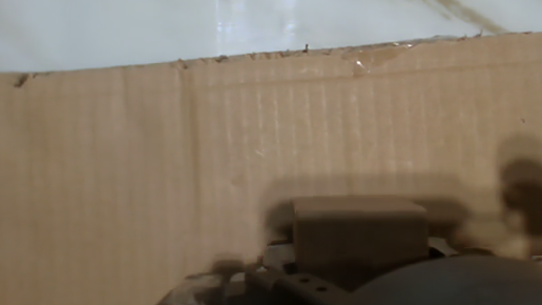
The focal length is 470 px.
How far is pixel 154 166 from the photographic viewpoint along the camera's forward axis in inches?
9.21

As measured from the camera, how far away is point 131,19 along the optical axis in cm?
23.7

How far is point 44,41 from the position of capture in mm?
238

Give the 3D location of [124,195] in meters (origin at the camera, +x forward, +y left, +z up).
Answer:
(0.234, 0.072, -0.021)

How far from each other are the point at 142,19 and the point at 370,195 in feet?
0.47

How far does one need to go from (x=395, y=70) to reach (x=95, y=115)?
0.15 m

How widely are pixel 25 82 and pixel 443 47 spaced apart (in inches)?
8.07

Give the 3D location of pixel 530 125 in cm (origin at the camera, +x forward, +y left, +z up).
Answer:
(23.1, -12.5, 1.3)

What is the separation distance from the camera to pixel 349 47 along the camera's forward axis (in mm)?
235

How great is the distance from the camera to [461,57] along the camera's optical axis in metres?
0.23

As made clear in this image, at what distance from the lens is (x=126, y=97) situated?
234mm

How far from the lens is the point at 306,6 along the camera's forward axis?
0.777 feet

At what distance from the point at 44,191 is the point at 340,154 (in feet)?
0.48

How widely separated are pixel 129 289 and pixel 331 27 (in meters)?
0.16

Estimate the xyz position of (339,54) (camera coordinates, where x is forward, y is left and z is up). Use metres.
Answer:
(0.234, -0.034, 0.048)

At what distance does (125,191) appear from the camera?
234 millimetres

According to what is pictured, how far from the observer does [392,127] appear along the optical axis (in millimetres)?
232
